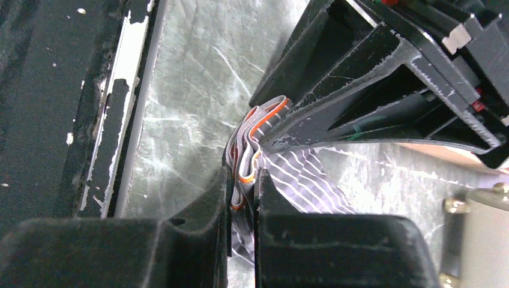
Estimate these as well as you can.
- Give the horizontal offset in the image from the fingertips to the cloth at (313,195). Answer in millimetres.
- 46 millimeters to the right
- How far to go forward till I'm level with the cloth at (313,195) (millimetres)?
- Around 13 millimeters
